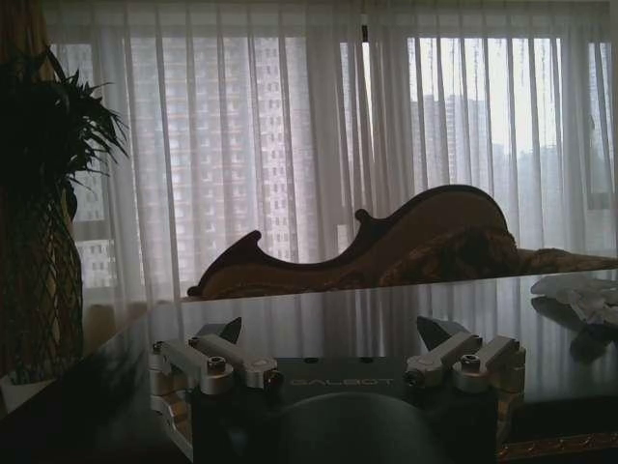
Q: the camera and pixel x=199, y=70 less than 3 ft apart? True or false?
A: False.
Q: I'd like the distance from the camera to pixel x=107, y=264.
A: 7.8 ft.
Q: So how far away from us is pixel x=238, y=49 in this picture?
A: 7.9 ft.
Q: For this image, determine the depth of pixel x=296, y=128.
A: 8.1 ft.
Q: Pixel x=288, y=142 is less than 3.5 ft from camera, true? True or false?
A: False.
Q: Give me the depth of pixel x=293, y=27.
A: 8.0 ft.
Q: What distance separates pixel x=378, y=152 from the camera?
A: 8.4 ft.
